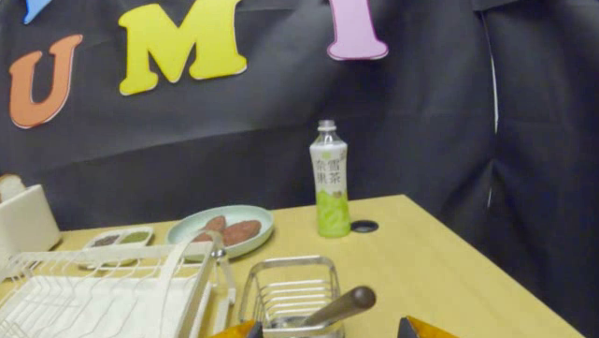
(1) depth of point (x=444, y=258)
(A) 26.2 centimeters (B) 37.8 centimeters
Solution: (B)
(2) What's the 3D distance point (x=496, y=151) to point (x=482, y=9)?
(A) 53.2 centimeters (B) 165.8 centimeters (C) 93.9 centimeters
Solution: (A)
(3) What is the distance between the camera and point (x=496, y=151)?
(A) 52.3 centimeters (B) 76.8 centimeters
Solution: (B)
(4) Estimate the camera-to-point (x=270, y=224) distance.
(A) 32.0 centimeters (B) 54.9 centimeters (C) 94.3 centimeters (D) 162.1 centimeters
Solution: (B)
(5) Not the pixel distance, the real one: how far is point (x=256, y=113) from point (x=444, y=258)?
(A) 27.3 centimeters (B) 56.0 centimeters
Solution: (B)
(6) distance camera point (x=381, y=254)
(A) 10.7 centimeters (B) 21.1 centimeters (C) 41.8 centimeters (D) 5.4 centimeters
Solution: (C)
